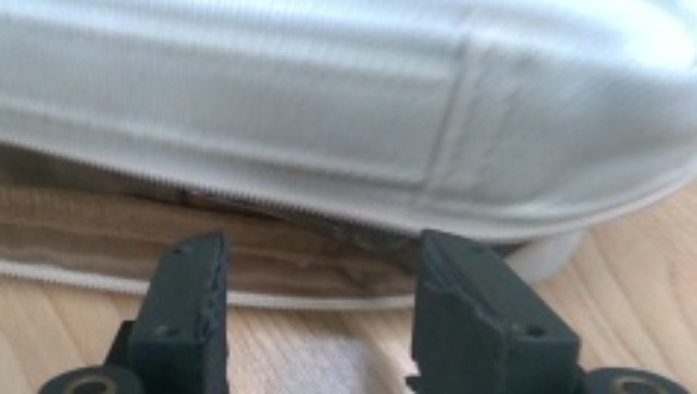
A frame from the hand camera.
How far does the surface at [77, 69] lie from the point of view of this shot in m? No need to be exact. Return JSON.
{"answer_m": 0.09}

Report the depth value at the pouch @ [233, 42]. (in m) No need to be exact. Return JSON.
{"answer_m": 0.09}

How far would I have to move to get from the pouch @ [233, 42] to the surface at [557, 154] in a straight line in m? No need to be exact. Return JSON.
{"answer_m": 0.05}

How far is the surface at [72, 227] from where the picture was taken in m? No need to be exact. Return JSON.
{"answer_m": 0.13}

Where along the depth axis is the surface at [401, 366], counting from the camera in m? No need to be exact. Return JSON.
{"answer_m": 0.13}

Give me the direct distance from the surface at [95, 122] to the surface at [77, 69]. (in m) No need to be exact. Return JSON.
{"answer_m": 0.01}

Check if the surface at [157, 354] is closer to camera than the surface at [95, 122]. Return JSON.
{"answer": true}

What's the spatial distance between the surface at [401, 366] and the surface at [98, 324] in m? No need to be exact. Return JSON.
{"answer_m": 0.06}

